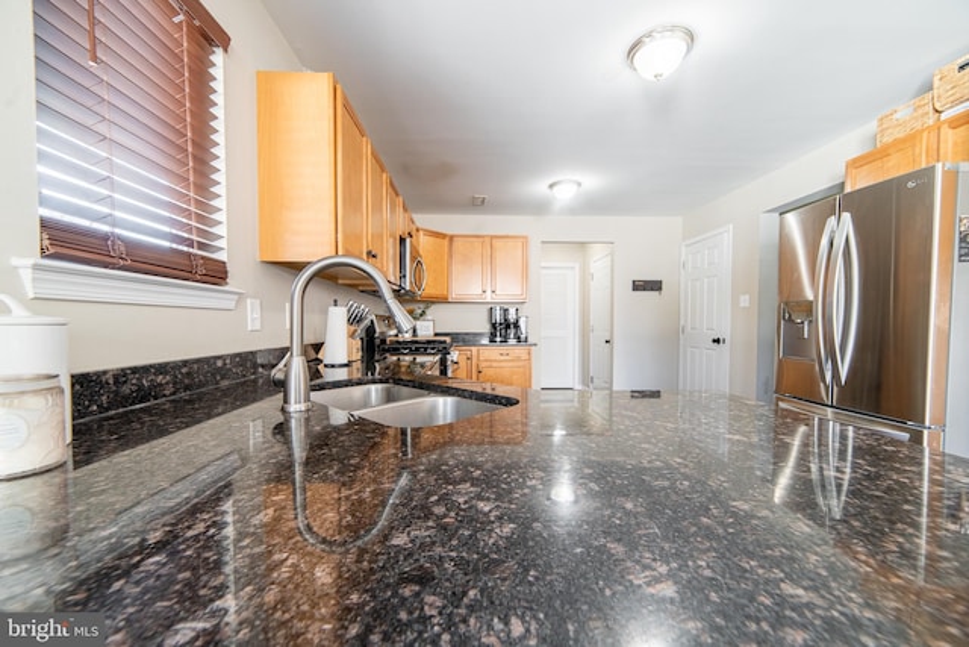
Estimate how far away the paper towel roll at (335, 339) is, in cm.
172.8
